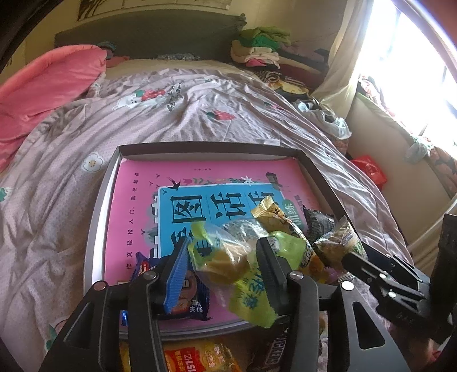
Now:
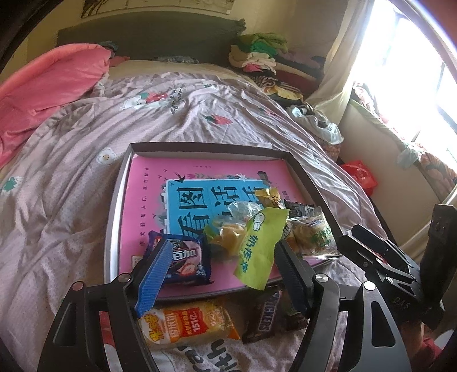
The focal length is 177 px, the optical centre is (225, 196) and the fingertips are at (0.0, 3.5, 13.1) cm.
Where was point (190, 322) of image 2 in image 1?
[184, 362]
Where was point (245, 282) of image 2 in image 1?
[249, 318]
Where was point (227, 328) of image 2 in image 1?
[229, 368]
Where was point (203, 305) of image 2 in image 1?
[200, 344]
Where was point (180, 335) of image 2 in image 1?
out of view
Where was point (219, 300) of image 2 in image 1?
[219, 337]
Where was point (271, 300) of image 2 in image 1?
[281, 336]
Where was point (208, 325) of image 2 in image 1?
[205, 366]
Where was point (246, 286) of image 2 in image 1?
[251, 324]
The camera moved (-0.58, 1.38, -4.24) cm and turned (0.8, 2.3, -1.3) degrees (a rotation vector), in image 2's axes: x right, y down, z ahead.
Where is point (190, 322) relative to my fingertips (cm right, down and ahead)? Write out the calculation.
Same point in image 1: (184, 362)
Lens distortion: too large to triangulate
Depth ≈ 12.3 cm
Right of the camera ≈ -3.0 cm
Down from the camera ≈ 10.9 cm
Offset = (right, down, depth) - fingertips = (-3.0, 10.9, 12.3) - (0.0, 3.5, 13.1) = (-3.0, 7.4, -0.8) cm
Between the fingers? no
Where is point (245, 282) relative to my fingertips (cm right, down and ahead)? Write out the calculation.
Same point in image 1: (249, 318)
Lens distortion: too large to triangulate
Depth ≈ 15.2 cm
Right of the camera ≈ 1.9 cm
Down from the camera ≈ 8.1 cm
Offset = (right, down, depth) - fingertips = (1.9, 8.1, 15.2) - (0.0, 3.5, 13.1) = (1.9, 4.6, 2.1) cm
Between the fingers? no
